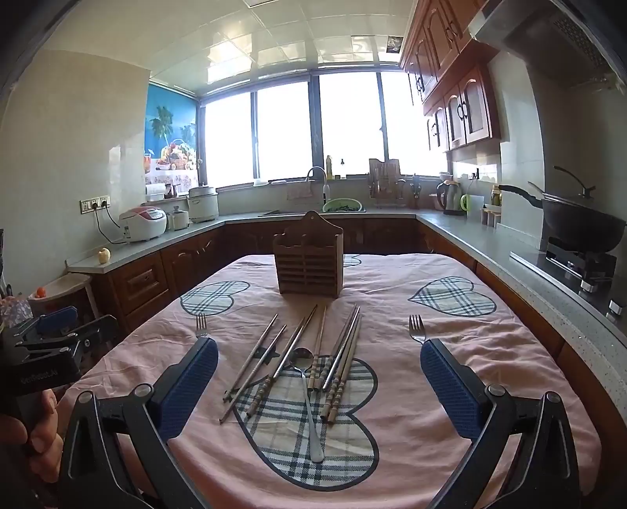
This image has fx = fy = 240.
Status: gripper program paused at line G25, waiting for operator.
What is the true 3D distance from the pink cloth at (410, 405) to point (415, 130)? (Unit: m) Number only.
2.244

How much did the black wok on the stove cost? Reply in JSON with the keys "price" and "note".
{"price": null, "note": "The photo can't show what the wok cost."}

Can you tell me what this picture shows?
It shows a kitchen with a cloth-covered table in the middle, holding chopsticks, a spoon, forks and a wooden holder, with gripper jaws in the foreground.

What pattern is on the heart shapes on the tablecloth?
The heart shapes have a plaid, checked pattern.

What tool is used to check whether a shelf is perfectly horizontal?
A spirit level

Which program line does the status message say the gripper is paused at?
The gripper program is paused at line G25.

